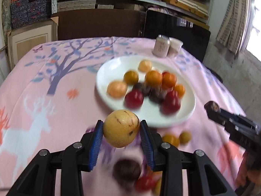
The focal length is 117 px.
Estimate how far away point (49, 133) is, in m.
0.18
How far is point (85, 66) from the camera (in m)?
0.35
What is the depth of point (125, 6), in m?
0.97
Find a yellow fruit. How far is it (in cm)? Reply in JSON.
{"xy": [121, 128], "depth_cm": 10.4}
